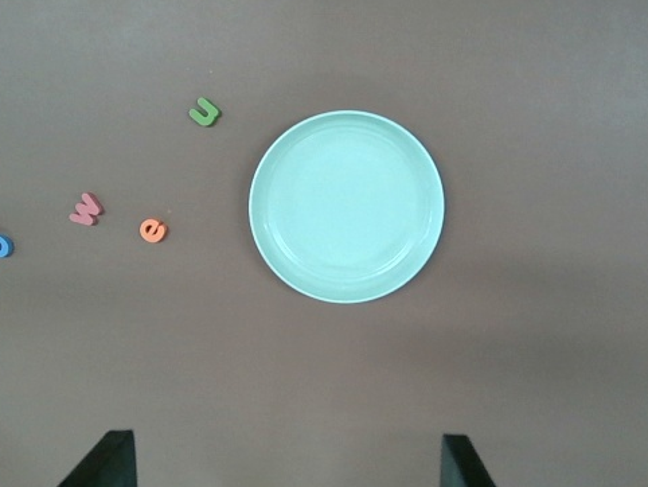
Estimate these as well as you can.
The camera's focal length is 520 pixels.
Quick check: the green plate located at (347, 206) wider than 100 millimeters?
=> yep
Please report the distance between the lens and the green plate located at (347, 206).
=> 547 millimeters
